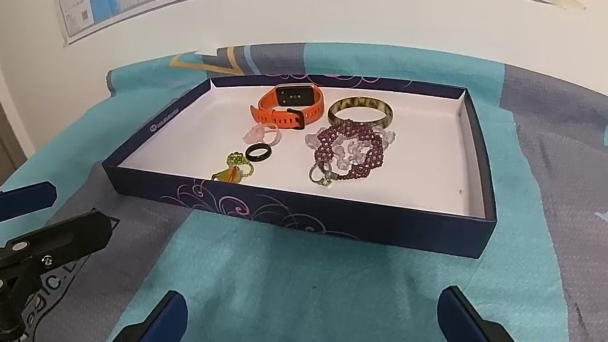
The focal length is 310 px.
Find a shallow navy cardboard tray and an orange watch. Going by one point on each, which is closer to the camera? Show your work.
Shallow navy cardboard tray: at (360, 220), depth ≈ 16.8 cm
Orange watch: at (285, 118), depth ≈ 27.4 cm
Compare the depths: 16.8 < 27.4
Answer: shallow navy cardboard tray
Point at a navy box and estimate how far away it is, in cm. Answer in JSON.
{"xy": [430, 195], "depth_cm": 20.2}
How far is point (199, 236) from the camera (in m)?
0.197
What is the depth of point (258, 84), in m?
0.335
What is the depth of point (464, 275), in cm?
15.4
